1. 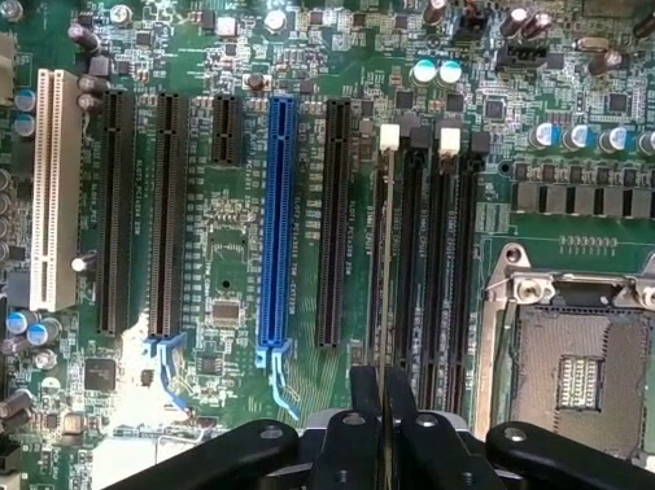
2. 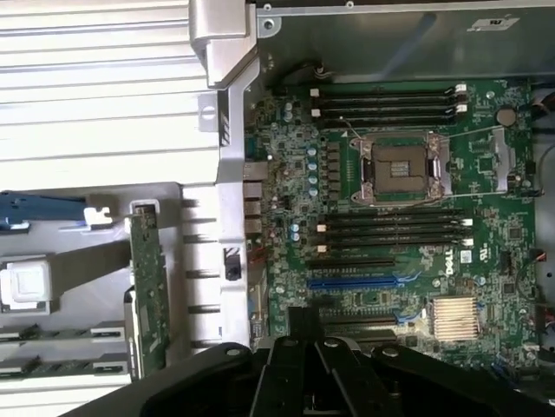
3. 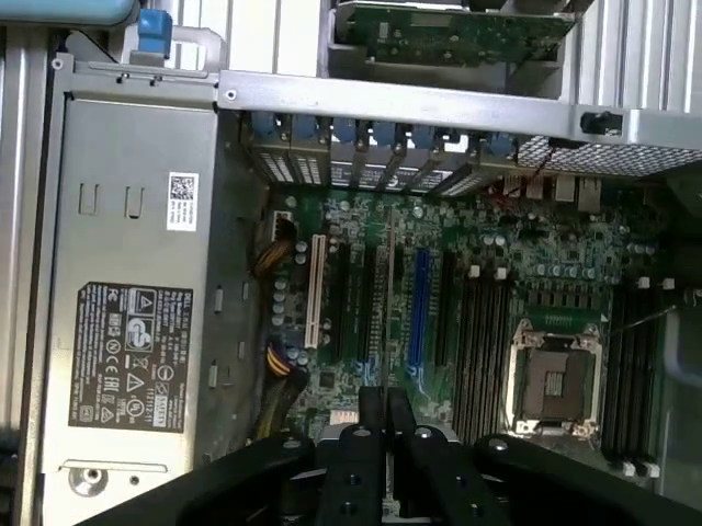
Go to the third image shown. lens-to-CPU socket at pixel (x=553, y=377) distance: 34.6 centimetres
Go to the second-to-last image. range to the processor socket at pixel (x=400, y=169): 35.5 centimetres
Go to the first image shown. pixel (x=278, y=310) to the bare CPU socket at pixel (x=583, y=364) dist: 11.6 centimetres
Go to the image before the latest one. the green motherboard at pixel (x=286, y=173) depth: 34.8 centimetres
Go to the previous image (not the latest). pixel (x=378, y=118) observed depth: 35.4 centimetres
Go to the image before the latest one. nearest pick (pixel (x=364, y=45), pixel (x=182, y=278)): pixel (x=364, y=45)
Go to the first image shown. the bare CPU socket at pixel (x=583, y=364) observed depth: 19.0 centimetres
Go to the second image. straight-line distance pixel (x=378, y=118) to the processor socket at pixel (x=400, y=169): 5.8 centimetres
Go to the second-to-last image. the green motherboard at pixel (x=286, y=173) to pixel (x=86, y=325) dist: 27.7 centimetres
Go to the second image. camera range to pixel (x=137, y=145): 38.0 centimetres
